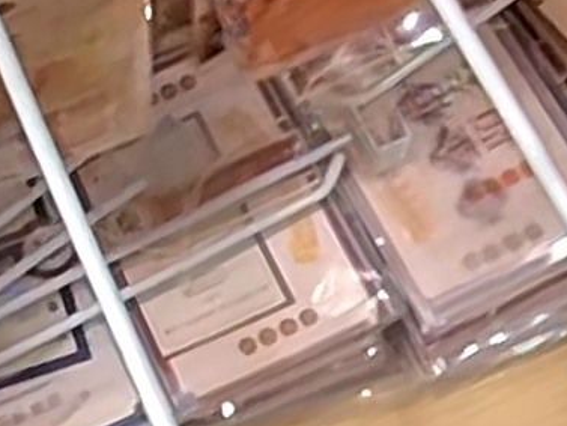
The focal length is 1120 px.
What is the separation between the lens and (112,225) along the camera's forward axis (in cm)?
54.5

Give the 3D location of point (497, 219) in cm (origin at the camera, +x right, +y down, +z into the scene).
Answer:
(10.2, 0.3, 55.8)

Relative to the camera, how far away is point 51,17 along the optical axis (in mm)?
328

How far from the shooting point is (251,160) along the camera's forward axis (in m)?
0.567

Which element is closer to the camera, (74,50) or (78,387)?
(74,50)

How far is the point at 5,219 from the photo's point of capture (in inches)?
21.10

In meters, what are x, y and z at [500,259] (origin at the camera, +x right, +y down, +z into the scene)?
(0.103, 0.023, 0.555)

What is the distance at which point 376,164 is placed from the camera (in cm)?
56.2

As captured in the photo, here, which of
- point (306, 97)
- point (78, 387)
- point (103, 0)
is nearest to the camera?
point (103, 0)

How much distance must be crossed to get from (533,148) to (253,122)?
11.37 inches

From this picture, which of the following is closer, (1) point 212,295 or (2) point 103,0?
(2) point 103,0

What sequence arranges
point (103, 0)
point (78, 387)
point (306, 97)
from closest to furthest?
point (103, 0) < point (78, 387) < point (306, 97)

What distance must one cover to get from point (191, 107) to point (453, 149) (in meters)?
0.131

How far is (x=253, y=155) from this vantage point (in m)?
0.567

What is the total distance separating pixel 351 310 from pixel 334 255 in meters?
0.028

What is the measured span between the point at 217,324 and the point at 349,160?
0.104m

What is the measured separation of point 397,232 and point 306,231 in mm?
44

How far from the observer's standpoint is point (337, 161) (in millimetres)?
556

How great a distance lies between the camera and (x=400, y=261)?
0.549 m

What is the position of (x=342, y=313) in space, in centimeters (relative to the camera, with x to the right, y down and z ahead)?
(2.8, 4.9, 54.6)

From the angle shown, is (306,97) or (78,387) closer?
(78,387)

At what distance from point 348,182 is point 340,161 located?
0.45 inches

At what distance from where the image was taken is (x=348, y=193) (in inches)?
22.00
